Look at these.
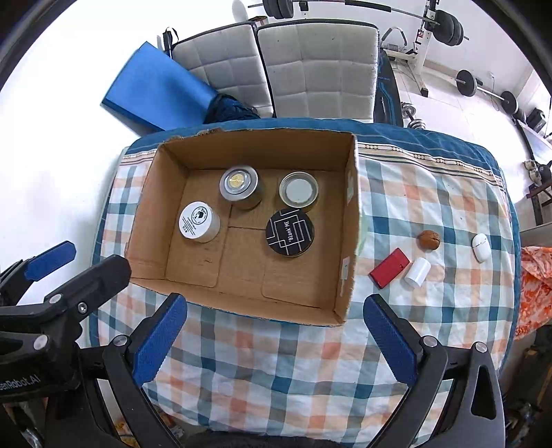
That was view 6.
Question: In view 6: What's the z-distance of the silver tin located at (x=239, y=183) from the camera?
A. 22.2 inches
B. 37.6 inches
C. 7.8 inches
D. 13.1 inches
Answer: D.

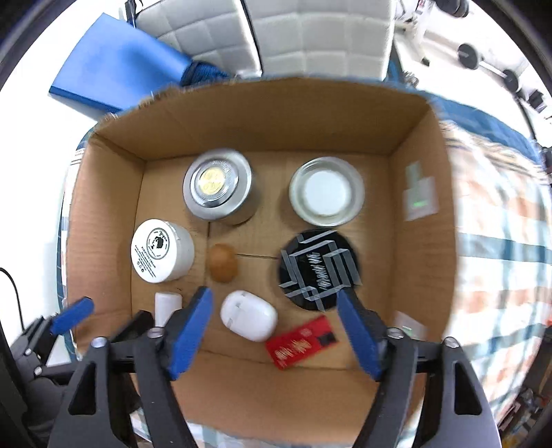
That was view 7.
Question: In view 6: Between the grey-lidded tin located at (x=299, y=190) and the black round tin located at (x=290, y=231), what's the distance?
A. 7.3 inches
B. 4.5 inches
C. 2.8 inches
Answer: C.

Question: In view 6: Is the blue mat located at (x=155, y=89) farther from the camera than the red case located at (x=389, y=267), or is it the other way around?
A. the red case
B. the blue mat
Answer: B.

